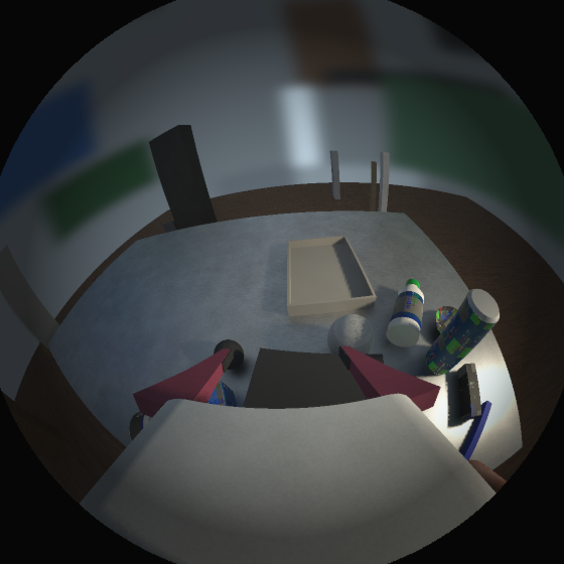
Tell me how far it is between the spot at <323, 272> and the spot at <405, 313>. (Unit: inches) 8.0 in.
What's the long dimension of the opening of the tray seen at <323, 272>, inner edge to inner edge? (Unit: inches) 8.7 in.
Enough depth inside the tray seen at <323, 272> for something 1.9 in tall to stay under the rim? Nope.
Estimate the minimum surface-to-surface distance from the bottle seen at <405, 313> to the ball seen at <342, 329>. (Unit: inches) 1.1 in.
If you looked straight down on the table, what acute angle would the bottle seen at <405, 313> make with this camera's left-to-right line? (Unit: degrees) 54 deg.
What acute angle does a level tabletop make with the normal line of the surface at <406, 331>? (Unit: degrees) 1 deg.
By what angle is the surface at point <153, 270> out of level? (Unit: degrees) 0 deg.
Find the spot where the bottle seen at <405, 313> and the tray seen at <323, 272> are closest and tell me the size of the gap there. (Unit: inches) 1.4 in.
